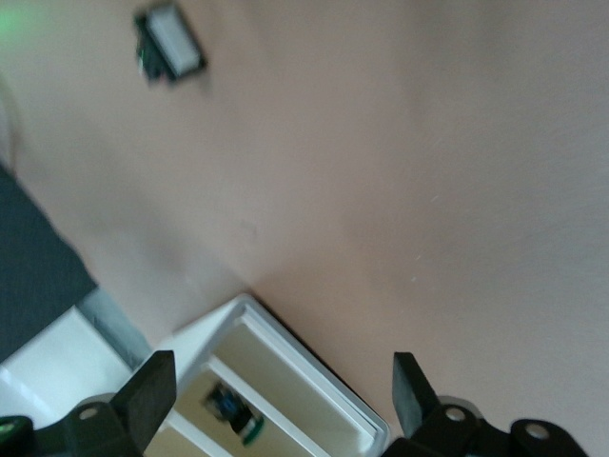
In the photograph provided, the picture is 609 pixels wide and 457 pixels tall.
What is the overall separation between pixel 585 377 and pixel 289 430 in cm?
30.1

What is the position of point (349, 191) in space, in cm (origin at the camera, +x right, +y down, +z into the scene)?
(3.3, -3.2, 29.1)

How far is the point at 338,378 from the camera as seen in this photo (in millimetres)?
490

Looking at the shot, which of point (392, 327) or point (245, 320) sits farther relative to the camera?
point (245, 320)

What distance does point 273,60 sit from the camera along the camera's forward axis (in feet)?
0.83

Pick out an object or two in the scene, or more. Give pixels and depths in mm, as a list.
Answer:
- green-capped button (233,416): 449 mm

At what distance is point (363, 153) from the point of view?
0.26m

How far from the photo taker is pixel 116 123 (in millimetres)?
385

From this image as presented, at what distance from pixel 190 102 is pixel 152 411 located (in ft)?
0.85

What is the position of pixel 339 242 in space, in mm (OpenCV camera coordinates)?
(28, 9, 331)

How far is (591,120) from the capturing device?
0.19 m

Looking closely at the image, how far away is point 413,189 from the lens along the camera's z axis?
0.26 metres

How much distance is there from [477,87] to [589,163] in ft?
0.24

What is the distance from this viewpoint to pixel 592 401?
0.30 meters

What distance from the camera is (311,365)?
1.544ft

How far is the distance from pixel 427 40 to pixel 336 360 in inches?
14.69

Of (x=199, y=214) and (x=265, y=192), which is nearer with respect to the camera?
(x=265, y=192)

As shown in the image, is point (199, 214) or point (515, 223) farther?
point (199, 214)
